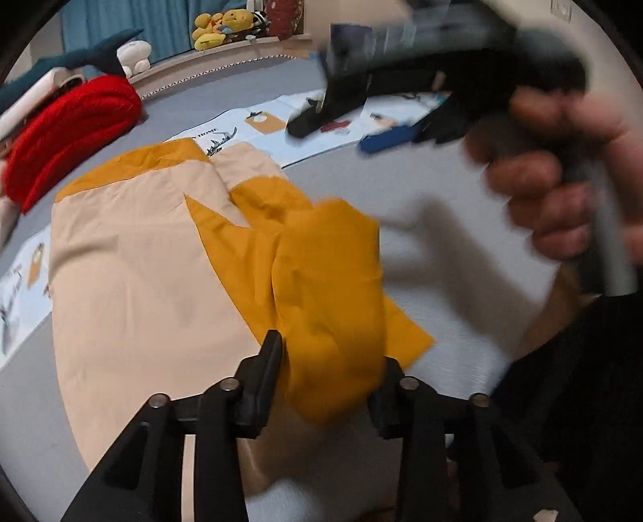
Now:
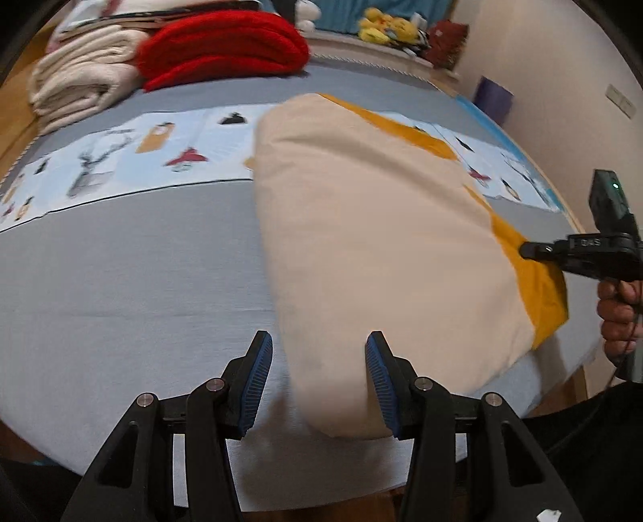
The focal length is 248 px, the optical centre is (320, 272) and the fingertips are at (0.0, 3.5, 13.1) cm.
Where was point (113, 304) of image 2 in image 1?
[56, 433]
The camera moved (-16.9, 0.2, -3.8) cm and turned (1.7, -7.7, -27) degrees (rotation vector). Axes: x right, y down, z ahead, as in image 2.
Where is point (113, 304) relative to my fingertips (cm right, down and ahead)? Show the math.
Same point in image 1: (56, 433)
Lens distortion: too large to triangulate
Depth by eye ≈ 20.3 cm
Right of the camera ≈ -23.1 cm
Down from the camera ≈ 3.6 cm
From the fingertips = (right, down, depth) - fingertips = (-23.1, 3.6, 20.3) - (0.0, 3.5, 13.1) = (-23.1, 0.1, 7.2) cm
Between the fingers? no
